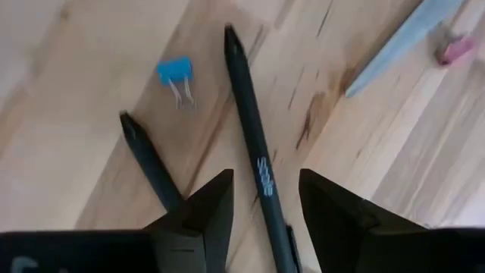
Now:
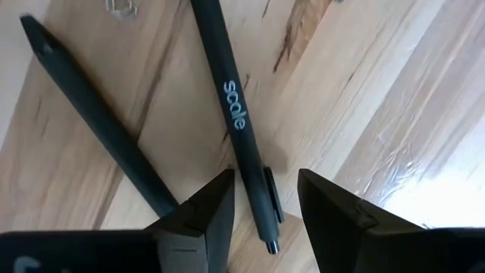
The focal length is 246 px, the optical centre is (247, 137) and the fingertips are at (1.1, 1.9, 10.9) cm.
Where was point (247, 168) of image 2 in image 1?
[272, 227]
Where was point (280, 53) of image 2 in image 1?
[301, 135]
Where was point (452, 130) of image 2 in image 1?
[452, 198]
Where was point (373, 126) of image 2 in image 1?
[380, 192]
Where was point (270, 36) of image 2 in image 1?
[293, 122]
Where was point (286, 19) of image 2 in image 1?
[305, 110]
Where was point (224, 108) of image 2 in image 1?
[257, 179]
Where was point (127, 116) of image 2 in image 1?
[180, 181]
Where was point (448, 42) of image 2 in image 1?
[439, 126]
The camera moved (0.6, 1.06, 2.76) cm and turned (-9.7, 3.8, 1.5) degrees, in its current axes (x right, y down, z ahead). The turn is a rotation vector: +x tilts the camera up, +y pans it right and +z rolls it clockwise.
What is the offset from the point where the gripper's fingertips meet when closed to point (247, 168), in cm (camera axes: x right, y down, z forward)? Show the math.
In image 1: (272, 227)
Lens distortion: small
Without the rotation = (272, 227) rotated by (9.7, -3.8, -1.5) degrees = (257, 181)
Shift in y = 181 - 168 = 13 px
Pixels from centre = 181 - 137 = 44 px
Depth = (focal length * move down - pixels from centre * move ahead) / shift = (246 * 1.06 - 44 * 2.76) / 13 = (260.76 - 121.44) / 13 = 139.32 / 13 = 10.7 cm
Right of the camera = (x - centre x) * depth / focal length = (247 - 247) * 10.7 / 246 = 0.0 cm
Down from the camera = (y - centre y) * depth / focal length = (168 - 137) * 10.7 / 246 = 1.3 cm
Offset = (right, down, depth) - fingertips = (0.0, 1.3, 10.7) - (1.1, 1.9, 10.9) = (-1.1, -0.6, -0.2) cm
Is that point where the fingertips would close? yes
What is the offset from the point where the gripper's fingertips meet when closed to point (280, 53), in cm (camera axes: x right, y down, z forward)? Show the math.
In image 1: (301, 135)
Lens distortion: small
Without the rotation = (301, 135) rotated by (9.7, -3.8, -1.5) degrees = (284, 92)
Shift in y = 92 - 53 = 39 px
Pixels from centre = 92 - 137 = -45 px
Depth = (focal length * move down - pixels from centre * move ahead) / shift = (246 * 1.06 - (-45) * 2.76) / 39 = (260.76 - (-124.2)) / 39 = 384.96 / 39 = 9.9 cm
Right of the camera = (x - centre x) * depth / focal length = (280 - 247) * 9.9 / 246 = 1.3 cm
Down from the camera = (y - centre y) * depth / focal length = (53 - 137) * 9.9 / 246 = -3.4 cm
Offset = (right, down, depth) - fingertips = (1.3, -3.4, 9.9) - (1.1, 1.9, 10.9) = (0.2, -5.3, -1.0) cm
Is that point where the fingertips would close? no
